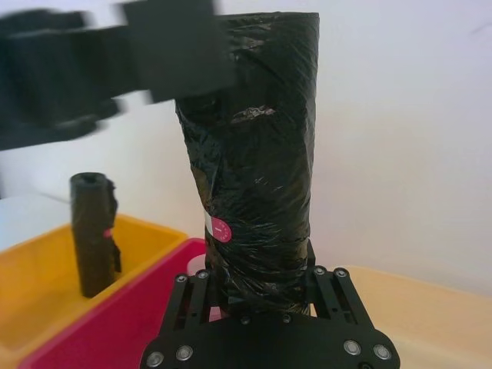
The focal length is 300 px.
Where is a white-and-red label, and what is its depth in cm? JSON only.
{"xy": [220, 227], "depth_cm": 12.1}
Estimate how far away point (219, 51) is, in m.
0.08
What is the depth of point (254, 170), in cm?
10.5
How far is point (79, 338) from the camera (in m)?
0.26
